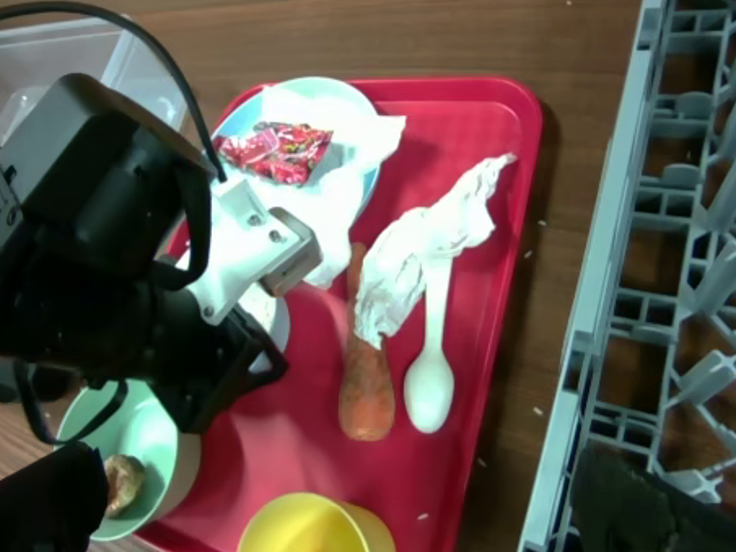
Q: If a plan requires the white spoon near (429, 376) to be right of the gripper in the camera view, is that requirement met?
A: yes
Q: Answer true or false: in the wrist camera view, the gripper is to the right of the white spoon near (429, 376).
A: false
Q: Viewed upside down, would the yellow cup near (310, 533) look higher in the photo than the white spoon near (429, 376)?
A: yes
